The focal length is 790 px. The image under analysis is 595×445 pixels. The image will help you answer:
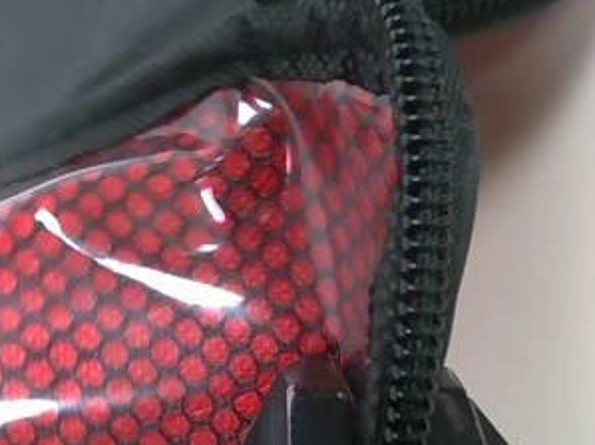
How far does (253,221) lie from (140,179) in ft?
0.059

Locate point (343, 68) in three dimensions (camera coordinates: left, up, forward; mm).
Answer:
(-6, 21, 110)

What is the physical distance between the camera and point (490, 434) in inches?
2.86

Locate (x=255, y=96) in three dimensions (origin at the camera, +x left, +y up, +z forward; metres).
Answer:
(0.006, 0.018, 0.115)

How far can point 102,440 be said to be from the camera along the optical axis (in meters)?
0.097

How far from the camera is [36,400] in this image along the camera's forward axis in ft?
0.326

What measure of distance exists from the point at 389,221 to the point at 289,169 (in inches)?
1.33

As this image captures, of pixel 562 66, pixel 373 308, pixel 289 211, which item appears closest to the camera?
pixel 373 308

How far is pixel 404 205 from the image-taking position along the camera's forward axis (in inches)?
2.78

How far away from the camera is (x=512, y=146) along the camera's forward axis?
0.149 meters

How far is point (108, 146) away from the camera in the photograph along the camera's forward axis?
0.421 ft

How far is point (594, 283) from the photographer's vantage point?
134 mm

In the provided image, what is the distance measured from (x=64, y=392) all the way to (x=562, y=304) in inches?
3.32

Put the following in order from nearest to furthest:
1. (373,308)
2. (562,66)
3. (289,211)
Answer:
(373,308) → (289,211) → (562,66)

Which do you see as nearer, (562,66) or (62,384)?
(62,384)

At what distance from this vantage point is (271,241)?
10.4cm

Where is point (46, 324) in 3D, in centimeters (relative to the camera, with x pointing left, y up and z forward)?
(3.3, -1.4, 10.3)

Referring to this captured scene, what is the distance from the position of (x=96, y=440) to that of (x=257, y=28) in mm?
66

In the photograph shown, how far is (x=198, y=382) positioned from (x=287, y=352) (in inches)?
0.47

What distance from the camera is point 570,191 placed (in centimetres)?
14.2
